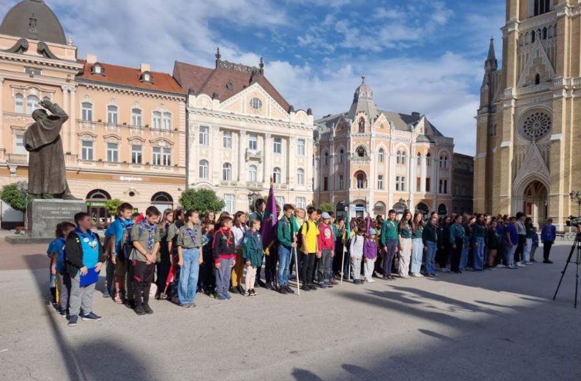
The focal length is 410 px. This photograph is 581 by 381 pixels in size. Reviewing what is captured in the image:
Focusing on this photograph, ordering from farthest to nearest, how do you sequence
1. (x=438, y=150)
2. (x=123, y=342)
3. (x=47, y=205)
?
1. (x=438, y=150)
2. (x=47, y=205)
3. (x=123, y=342)

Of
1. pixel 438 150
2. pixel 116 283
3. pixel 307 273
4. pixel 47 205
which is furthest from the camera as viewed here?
pixel 438 150

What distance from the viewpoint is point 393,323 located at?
268 inches

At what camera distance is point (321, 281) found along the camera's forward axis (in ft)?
34.8

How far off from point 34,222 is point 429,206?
52.9 m

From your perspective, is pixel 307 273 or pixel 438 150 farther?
pixel 438 150

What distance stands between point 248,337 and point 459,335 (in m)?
3.17

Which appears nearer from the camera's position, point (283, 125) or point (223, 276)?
point (223, 276)

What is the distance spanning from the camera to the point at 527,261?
16470 mm

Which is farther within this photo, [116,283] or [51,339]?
[116,283]

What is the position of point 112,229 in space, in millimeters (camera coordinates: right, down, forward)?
(-3448, 761, 8046)

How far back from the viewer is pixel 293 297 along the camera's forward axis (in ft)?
29.2

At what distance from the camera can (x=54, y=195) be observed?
622 inches

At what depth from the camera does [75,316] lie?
6.53 meters

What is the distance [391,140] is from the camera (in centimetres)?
5694

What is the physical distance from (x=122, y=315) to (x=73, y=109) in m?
35.5

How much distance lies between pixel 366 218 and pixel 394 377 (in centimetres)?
742

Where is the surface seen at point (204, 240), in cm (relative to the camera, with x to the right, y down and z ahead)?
(-188, 110, 908)

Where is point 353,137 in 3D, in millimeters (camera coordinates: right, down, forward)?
(8505, -7172, 56160)

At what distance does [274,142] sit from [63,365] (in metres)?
43.9

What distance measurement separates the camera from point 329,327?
6.56 m

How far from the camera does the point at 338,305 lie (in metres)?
8.17

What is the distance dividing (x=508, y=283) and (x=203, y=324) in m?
8.49
